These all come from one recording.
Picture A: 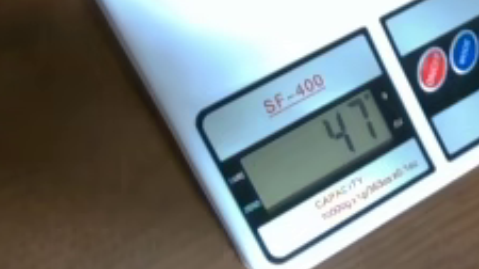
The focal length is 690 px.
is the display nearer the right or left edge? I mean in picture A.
Right
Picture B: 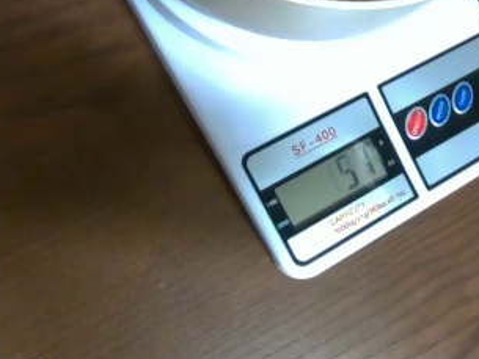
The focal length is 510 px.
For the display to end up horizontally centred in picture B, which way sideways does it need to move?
Left
